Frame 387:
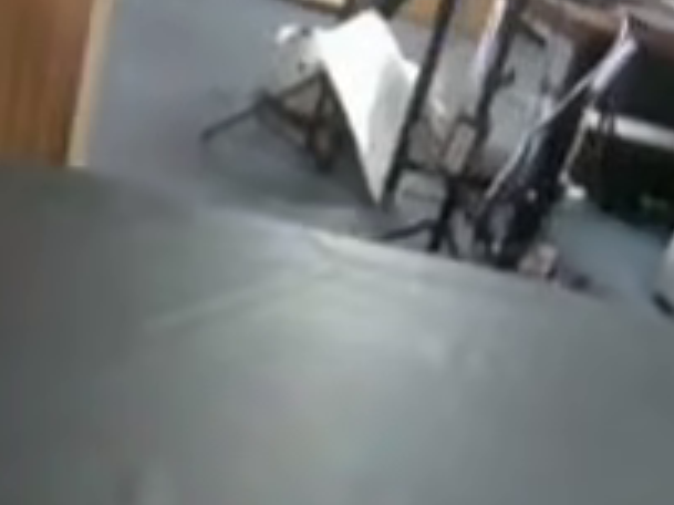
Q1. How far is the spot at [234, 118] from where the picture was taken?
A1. About 358 cm.

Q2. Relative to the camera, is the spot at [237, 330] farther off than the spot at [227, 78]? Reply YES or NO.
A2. NO

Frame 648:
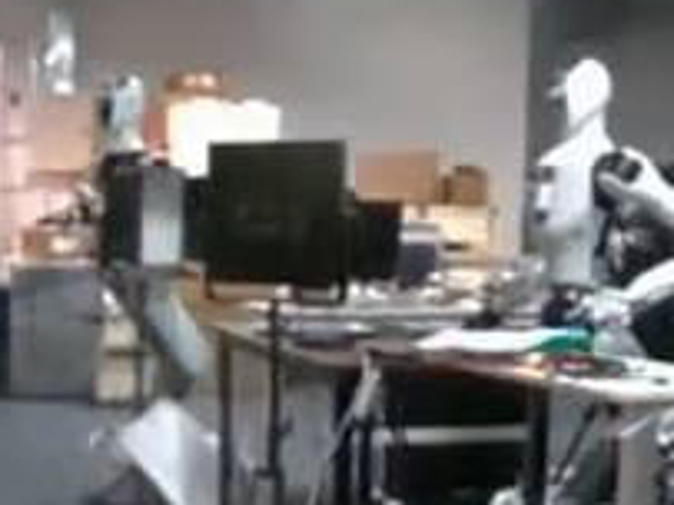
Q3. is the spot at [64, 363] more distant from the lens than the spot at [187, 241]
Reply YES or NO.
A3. YES

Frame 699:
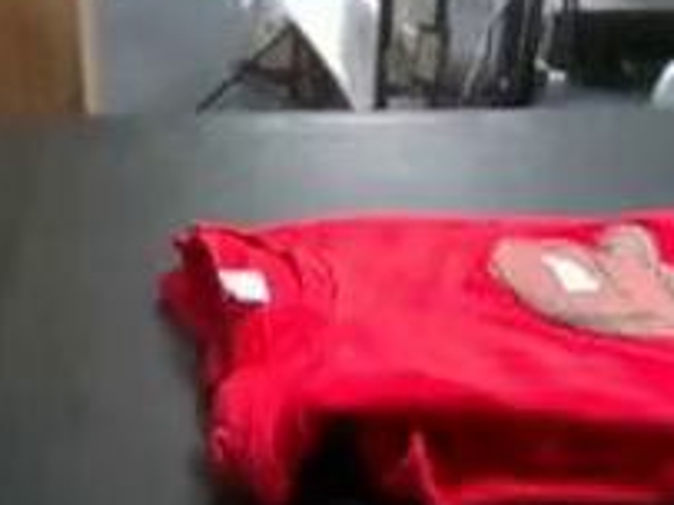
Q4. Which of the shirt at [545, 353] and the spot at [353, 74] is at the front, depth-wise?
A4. The shirt at [545, 353] is closer to the camera.

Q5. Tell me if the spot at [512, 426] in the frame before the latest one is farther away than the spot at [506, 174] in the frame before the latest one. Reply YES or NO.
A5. NO

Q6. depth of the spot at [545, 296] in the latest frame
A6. It's about 45 cm away.

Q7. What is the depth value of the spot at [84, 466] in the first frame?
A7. Depth: 35 cm.

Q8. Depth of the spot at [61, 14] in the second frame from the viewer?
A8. It's 695 cm away.

